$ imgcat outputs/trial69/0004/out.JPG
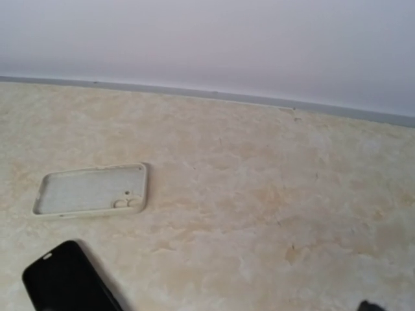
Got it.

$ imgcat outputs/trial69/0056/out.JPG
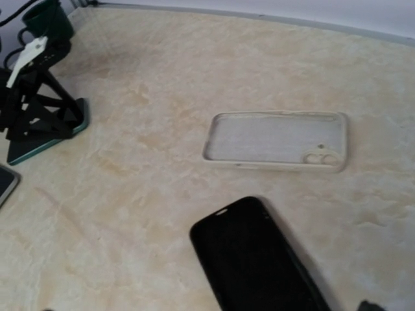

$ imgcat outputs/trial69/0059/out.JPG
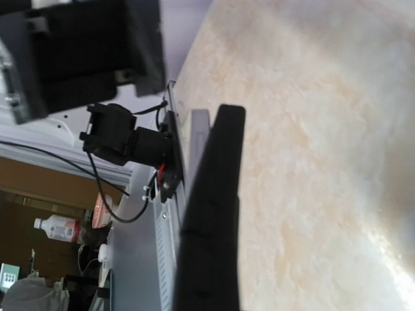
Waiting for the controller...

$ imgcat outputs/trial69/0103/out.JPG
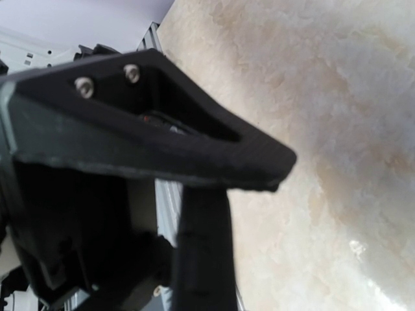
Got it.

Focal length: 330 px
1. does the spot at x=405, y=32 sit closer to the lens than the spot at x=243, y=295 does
Yep
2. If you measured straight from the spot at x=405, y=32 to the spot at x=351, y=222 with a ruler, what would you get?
Approximately 147 millimeters
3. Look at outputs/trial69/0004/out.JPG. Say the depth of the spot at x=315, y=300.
Approximately 297 millimeters
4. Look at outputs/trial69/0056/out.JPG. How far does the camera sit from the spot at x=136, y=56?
Approximately 540 millimeters
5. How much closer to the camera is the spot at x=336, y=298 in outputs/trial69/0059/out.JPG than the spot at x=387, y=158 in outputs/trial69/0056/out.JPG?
119 millimeters
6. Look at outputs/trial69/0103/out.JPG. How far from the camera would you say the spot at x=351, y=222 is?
Approximately 221 millimeters
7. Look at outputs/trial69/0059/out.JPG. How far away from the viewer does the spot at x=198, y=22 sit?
Approximately 652 millimeters
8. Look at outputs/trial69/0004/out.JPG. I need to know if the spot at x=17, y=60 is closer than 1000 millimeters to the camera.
Yep
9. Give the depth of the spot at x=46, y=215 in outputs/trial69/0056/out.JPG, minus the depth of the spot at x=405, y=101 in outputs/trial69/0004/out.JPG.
-80 millimeters
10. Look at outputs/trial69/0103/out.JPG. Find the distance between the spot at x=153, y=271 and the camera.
Approximately 149 millimeters
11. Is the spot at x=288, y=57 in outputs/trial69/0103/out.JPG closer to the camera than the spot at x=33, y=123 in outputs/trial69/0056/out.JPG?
Yep
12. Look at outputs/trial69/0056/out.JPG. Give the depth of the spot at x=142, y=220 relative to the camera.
Approximately 340 millimeters
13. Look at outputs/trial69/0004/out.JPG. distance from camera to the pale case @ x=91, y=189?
Approximately 421 millimeters
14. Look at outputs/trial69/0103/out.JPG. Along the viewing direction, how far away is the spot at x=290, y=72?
Approximately 308 millimeters
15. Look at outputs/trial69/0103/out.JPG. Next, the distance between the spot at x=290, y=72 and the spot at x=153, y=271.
Approximately 234 millimeters
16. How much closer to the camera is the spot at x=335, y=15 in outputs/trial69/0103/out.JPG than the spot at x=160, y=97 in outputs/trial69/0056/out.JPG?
179 millimeters
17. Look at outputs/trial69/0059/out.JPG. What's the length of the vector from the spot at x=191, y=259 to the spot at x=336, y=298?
Approximately 160 millimeters
